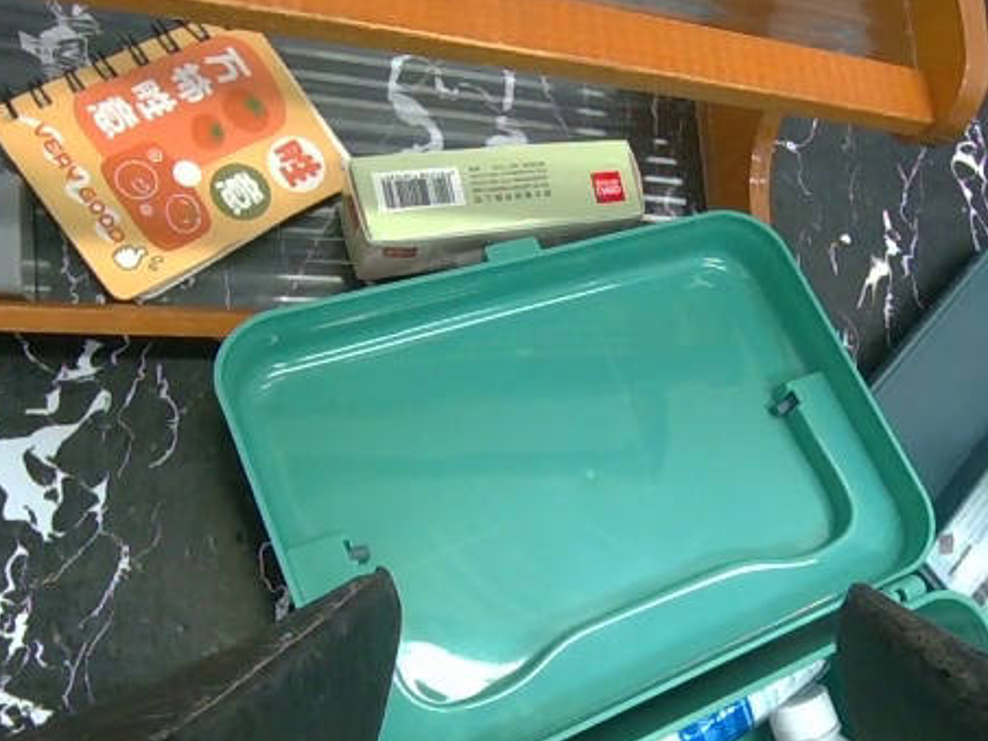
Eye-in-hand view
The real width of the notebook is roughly 4.1 in.
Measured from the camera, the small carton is 12.5 in away.
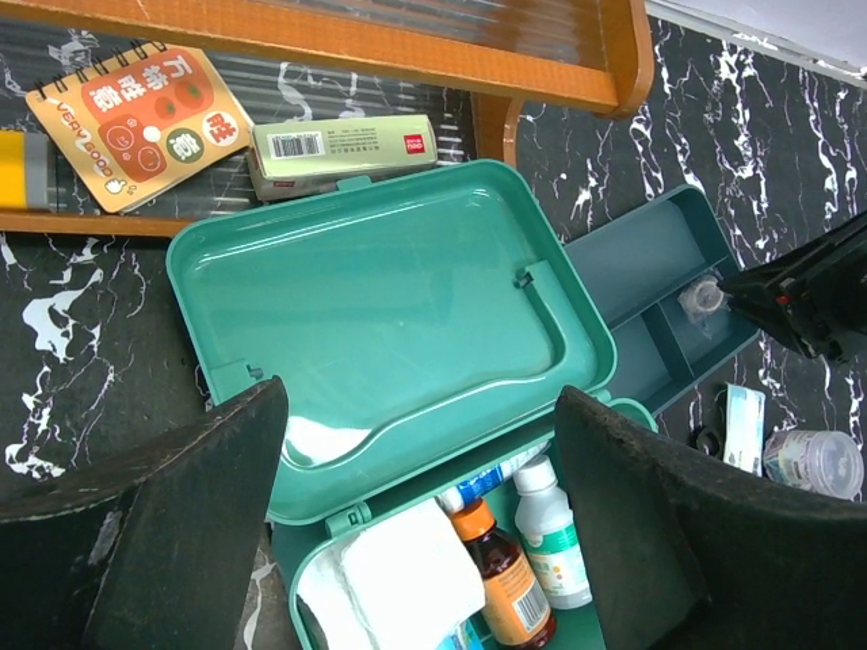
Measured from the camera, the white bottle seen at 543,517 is 14.2 in away.
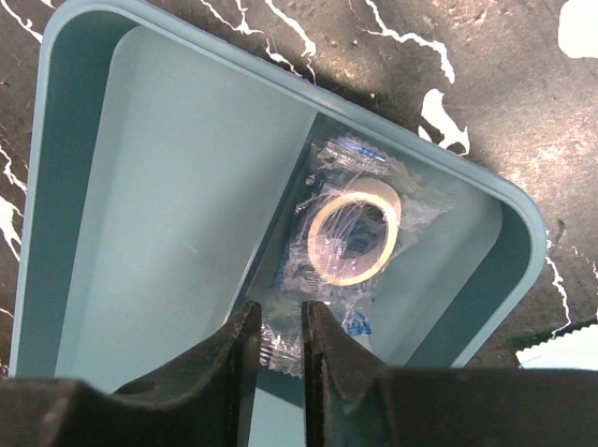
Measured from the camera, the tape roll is 5.2 in away.
